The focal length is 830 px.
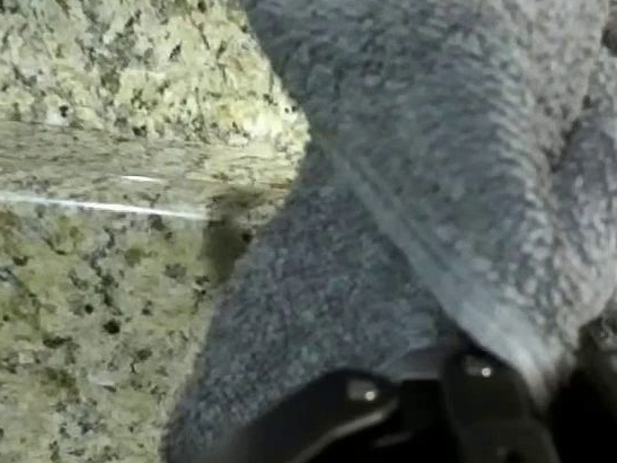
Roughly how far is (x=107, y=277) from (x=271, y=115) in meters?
0.134

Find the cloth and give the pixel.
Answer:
(468,98)

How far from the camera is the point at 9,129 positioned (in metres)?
0.421

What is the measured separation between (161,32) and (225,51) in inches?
1.26

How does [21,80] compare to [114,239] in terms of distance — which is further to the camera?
[21,80]

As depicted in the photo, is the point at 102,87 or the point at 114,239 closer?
the point at 114,239

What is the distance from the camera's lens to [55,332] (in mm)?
350

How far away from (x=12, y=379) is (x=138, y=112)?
15.0cm

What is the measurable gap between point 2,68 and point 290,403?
0.361m

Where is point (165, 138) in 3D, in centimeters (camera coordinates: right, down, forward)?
(-7.4, -4.8, 43.7)

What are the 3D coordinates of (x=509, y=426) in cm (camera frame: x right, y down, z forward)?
(2.6, 2.5, 10.5)

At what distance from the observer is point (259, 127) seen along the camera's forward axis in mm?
433

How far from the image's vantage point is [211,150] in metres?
0.419

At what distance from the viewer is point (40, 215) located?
33.1cm

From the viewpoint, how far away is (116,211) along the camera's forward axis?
0.330 m

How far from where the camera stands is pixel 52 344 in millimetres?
352

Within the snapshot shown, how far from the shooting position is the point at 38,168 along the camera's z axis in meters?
0.342
